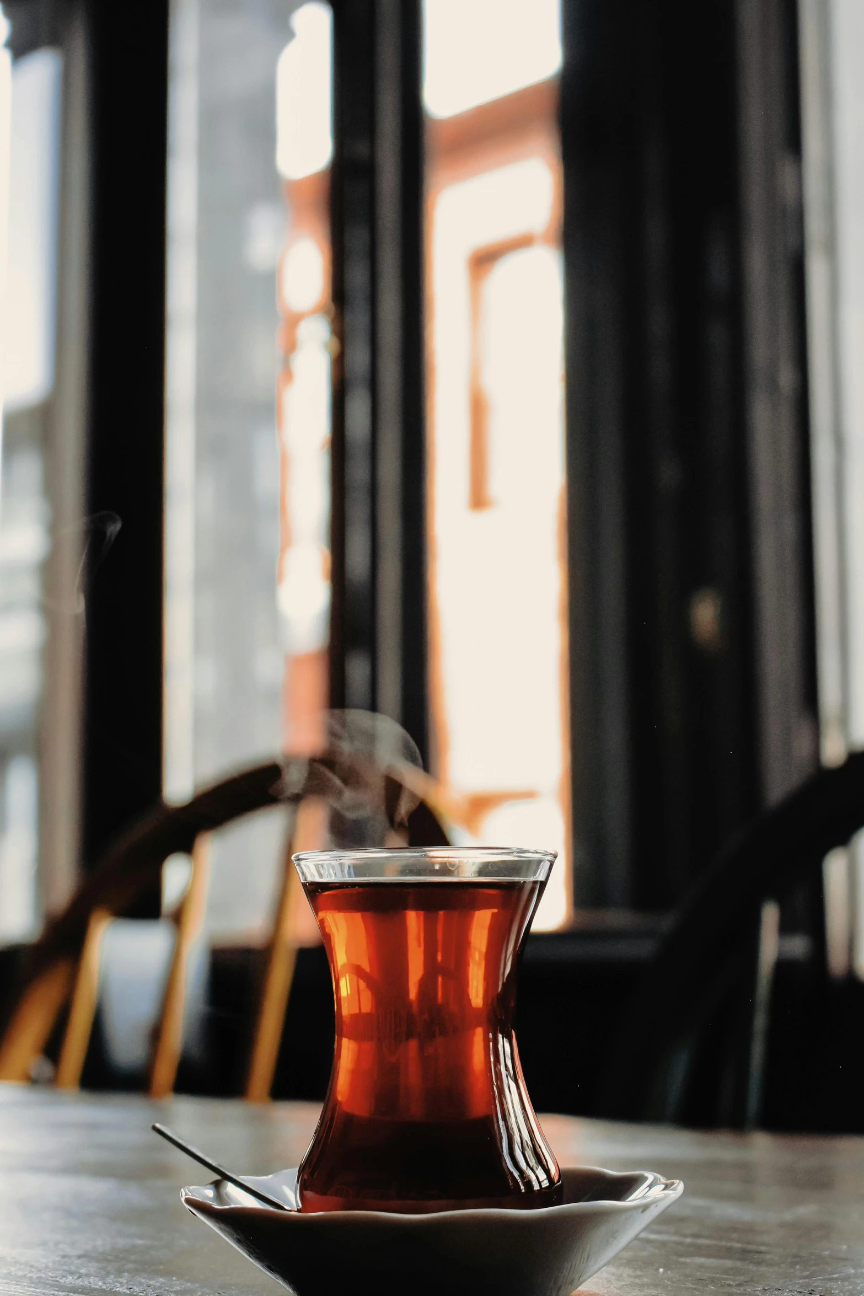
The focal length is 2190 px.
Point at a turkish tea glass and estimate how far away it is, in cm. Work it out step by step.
Position in the image: (427, 1032)
Opposite edges: (421, 850), (427, 1211)
Size in pixels = √((427 − 421)² + (1211 − 850)²) = 361 px
Physical size ≈ 8.6 cm
Depth = focal length × physical size ÷ size in pixels = 2190 × 8.6 ÷ 361 = 52.2 cm
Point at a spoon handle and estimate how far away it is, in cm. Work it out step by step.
Position in the image: (218, 1168)
Opposite edges: (152, 1125), (288, 1209)
Size in pixels = √((288 − 152)² + (1209 − 1125)²) = 160 px
Physical size ≈ 3.7 cm
Depth = focal length × physical size ÷ size in pixels = 2190 × 3.7 ÷ 160 = 50.6 cm
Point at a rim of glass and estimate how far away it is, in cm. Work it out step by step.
Position in the image: (427, 865)
Opposite edges: (294, 862), (553, 862)
Size in pixels = 553 − 294 = 259 px
Physical size ≈ 6.2 cm
Depth = focal length × physical size ÷ size in pixels = 2190 × 6.2 ÷ 259 = 52.4 cm
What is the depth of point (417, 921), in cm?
52.1
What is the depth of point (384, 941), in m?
0.523
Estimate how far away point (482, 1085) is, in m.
0.516
